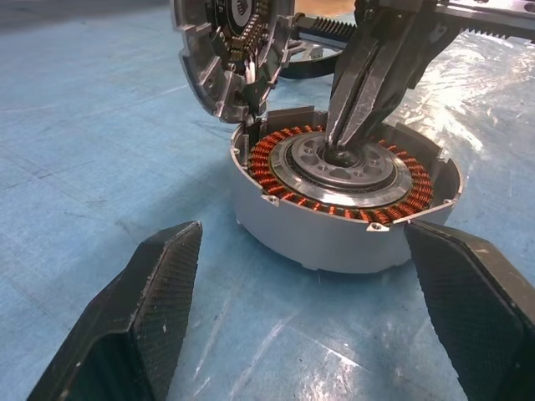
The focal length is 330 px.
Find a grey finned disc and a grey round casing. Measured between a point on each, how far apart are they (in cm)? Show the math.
Grey finned disc: pixel (378, 180), depth ≈ 13.1 cm
Grey round casing: pixel (323, 241), depth ≈ 11.3 cm
Offset in the image plane ≈ 3.3 cm
Depth offset = 13.1 - 11.3 = 1.8 cm
Distance = √(offset in the image plane² + depth offset²) = √(3.3² + 1.8²) = 3.8 cm
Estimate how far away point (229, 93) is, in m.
0.128
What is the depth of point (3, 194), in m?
0.149
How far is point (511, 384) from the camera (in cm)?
6.1
